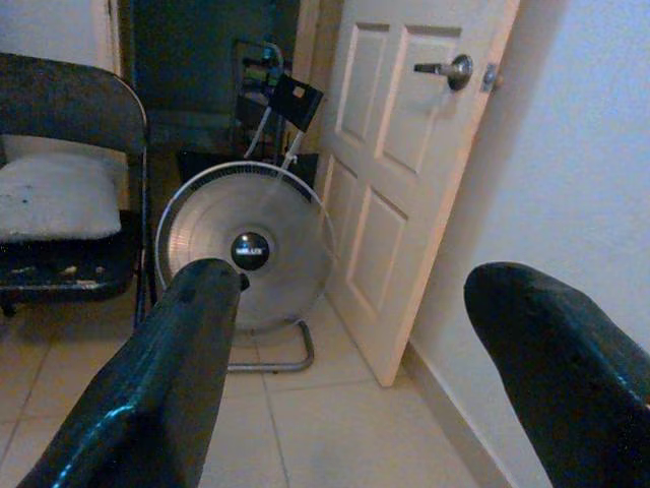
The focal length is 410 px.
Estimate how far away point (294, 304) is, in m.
1.031
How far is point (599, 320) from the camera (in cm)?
7.1
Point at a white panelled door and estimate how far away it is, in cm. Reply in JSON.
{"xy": [406, 153], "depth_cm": 96.6}
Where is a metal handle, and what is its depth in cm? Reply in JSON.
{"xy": [447, 68], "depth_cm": 79.1}
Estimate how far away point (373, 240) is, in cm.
111.7
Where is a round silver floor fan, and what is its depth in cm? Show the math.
Position in the image: (244, 250)
Edge pixels: (162, 214), (329, 274)
Size in pixels = sqrt((329 - 162)^2 + (274 - 214)^2) = 177 px
Real size: about 42.8 cm
Depth = focal length * real size / size in pixels = 410 * 42.8 / 177 = 99.1 cm
